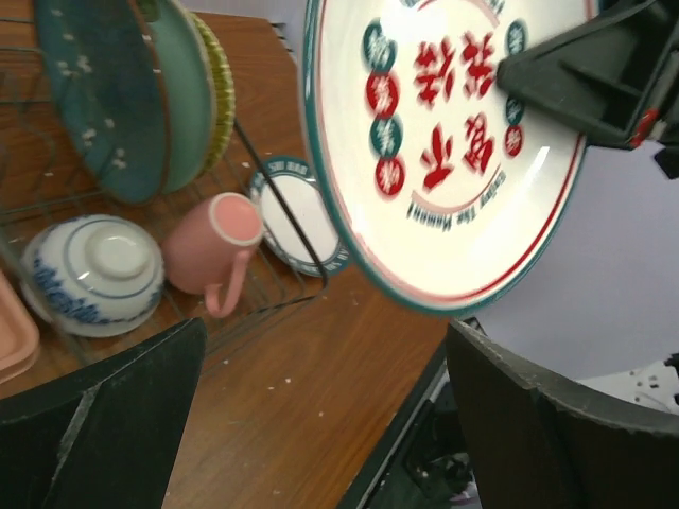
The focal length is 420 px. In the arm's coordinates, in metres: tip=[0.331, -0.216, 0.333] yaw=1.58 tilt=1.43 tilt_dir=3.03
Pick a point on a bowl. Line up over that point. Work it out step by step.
Bowl: pixel (96, 265)
Where the gripper would land: (97, 432)
Offset right in the picture ~ -0.052 m
Offset up in the picture ~ 0.113 m
Picture right, in the arm's axes = (cos(yaw), sin(yaw)) = (cos(1.58), sin(1.58)) = (-0.009, 1.000)
Picture up, in the arm's axes = (-sin(yaw), cos(yaw)) = (-1.000, -0.009)
Move = offset right * picture right + offset up * picture up = -0.052 * (-0.009, 1.000) + 0.113 * (-1.000, -0.009) = (-0.113, -0.053) m
New position = tip + move = (0.331, -0.216) + (-0.113, -0.053) = (0.218, -0.269) m
Distance to move = sqrt((-0.113)**2 + (-0.053)**2) = 0.125 m
Lined up already (within 0.02 m)? 0.125 >= 0.02, so no
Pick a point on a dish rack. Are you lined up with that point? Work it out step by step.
Dish rack: pixel (48, 188)
Where the gripper would land: (97, 432)
Offset right in the picture ~ -0.108 m
Offset up in the picture ~ 0.217 m
Picture right, in the arm's axes = (cos(yaw), sin(yaw)) = (cos(1.58), sin(1.58)) = (-0.009, 1.000)
Picture up, in the arm's axes = (-sin(yaw), cos(yaw)) = (-1.000, -0.009)
Move = offset right * picture right + offset up * picture up = -0.108 * (-0.009, 1.000) + 0.217 * (-1.000, -0.009) = (-0.216, -0.110) m
New position = tip + move = (0.331, -0.216) + (-0.216, -0.110) = (0.115, -0.326) m
Distance to move = sqrt((-0.216)**2 + (-0.110)**2) = 0.242 m
Lined up (within 0.02 m)? 0.242 >= 0.02, so no
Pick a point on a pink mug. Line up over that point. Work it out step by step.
Pink mug: pixel (208, 251)
Where the gripper would land: (97, 432)
Offset right in the picture ~ 0.030 m
Offset up in the picture ~ 0.151 m
Picture right, in the arm's axes = (cos(yaw), sin(yaw)) = (cos(1.58), sin(1.58)) = (-0.009, 1.000)
Picture up, in the arm's axes = (-sin(yaw), cos(yaw)) = (-1.000, -0.009)
Move = offset right * picture right + offset up * picture up = 0.030 * (-0.009, 1.000) + 0.151 * (-1.000, -0.009) = (-0.151, 0.029) m
New position = tip + move = (0.331, -0.216) + (-0.151, 0.029) = (0.180, -0.187) m
Distance to move = sqrt((-0.151)**2 + 0.029**2) = 0.154 m
Lined up already (within 0.02 m)? 0.154 >= 0.02, so no
